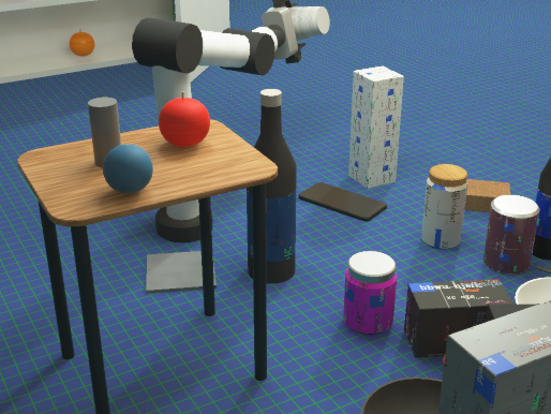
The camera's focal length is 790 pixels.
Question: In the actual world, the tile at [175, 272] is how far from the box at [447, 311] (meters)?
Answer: 0.44 meters

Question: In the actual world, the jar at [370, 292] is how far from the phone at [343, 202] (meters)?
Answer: 0.41 meters

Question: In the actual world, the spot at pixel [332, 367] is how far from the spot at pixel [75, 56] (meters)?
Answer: 1.52 meters

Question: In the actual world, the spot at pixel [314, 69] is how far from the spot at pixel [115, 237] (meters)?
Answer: 1.02 meters

